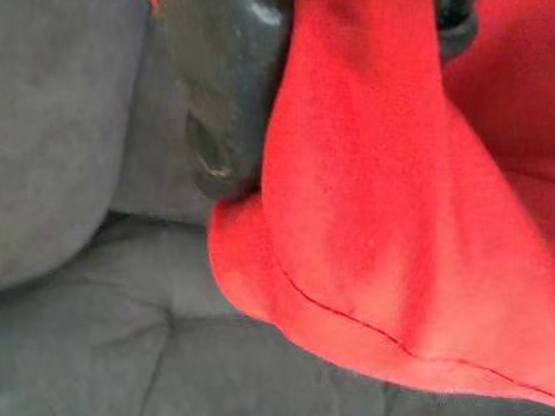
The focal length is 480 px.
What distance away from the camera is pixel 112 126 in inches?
16.70

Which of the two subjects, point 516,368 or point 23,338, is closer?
point 516,368

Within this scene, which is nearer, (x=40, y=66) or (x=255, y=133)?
(x=255, y=133)

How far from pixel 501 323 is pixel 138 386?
582mm

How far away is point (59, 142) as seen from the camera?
0.380 m

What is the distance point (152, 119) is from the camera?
474mm

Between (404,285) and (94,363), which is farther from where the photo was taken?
(94,363)

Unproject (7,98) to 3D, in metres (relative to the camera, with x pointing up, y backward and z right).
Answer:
(0.073, -0.320, -0.182)

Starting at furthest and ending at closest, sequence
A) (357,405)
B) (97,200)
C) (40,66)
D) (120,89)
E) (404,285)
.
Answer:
(357,405)
(97,200)
(120,89)
(40,66)
(404,285)

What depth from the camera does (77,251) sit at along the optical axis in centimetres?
57.2

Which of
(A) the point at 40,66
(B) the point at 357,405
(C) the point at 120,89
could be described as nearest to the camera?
(A) the point at 40,66

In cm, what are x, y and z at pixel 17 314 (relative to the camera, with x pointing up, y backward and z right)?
(-11.9, -52.9, -29.0)

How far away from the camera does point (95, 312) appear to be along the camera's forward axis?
0.567m

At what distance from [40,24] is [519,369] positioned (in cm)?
31.4

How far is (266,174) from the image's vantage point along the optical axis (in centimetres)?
6.1

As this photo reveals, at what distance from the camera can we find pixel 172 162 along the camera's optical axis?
53.3 centimetres

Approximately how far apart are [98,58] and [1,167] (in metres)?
0.116

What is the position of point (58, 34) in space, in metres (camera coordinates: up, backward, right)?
(0.110, -0.301, -0.139)

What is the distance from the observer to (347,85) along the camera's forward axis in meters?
0.054

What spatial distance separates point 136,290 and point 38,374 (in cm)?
14.0

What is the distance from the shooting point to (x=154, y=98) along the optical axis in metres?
0.454

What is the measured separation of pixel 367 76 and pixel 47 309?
577 millimetres

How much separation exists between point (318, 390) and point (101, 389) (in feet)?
1.024
